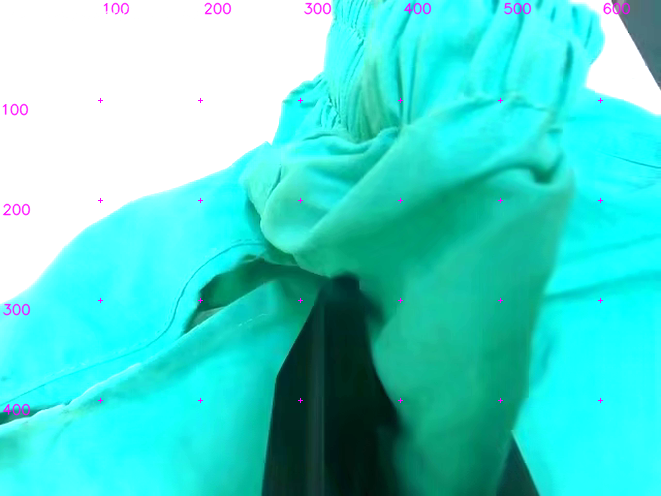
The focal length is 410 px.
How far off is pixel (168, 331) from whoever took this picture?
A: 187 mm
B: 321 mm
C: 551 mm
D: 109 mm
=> D
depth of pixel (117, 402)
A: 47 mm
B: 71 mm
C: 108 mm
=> C
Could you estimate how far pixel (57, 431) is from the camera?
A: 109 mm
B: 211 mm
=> A
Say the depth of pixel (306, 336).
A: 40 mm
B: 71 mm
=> B
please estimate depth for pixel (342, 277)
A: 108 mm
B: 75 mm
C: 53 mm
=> B
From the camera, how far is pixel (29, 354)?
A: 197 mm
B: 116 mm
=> B
